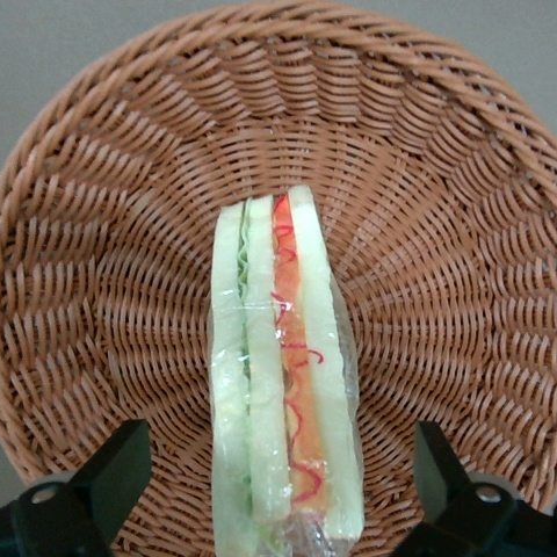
State whether the basket @ (467, 244) appears left or right of the gripper. Pretty sure it's right.
Is the basket @ (467, 244) beyond where the jaws end up after a 0.04 meters advance along their pointing direction? (yes/no) Yes
how about the basket @ (467, 244), up or down from the tool axis in the gripper cam? Up, in its own frame.
